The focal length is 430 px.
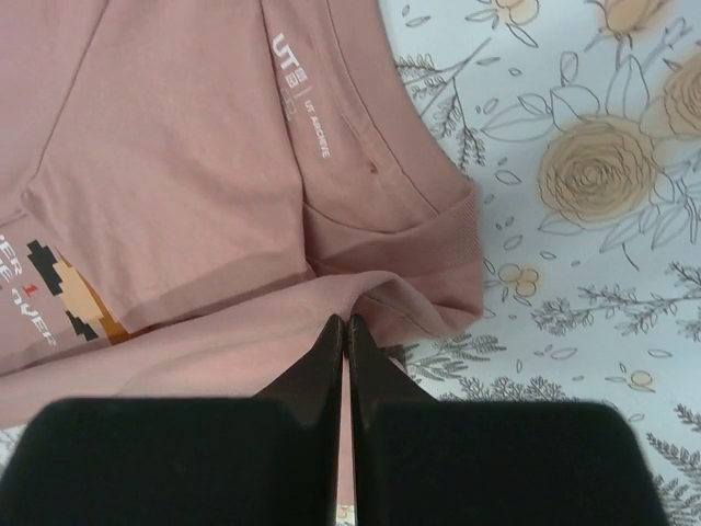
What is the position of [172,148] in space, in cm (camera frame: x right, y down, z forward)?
(-9.4, -6.3, 22.4)

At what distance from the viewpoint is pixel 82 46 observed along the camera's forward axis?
225 mm

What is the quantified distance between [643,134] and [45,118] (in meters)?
0.31

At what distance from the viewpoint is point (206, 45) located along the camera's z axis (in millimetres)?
194

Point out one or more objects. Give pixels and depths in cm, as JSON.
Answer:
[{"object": "pink shirt", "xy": [198, 197], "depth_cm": 23.2}]

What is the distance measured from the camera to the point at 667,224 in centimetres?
15.8

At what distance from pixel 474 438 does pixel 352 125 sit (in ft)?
0.56

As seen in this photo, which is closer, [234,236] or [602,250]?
[602,250]

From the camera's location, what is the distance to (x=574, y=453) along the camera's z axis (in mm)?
31

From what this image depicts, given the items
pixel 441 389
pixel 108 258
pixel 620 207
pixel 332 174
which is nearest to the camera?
pixel 620 207

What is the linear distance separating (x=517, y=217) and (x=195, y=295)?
0.19 metres

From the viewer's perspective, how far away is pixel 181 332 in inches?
8.71

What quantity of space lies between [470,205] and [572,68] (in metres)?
0.06

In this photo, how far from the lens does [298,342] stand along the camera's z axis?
0.19m

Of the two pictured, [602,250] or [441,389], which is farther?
[441,389]

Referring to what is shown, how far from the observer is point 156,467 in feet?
0.10

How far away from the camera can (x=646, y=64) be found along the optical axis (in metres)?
0.14

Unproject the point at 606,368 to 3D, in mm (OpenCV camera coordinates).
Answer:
(113, 45, 188)
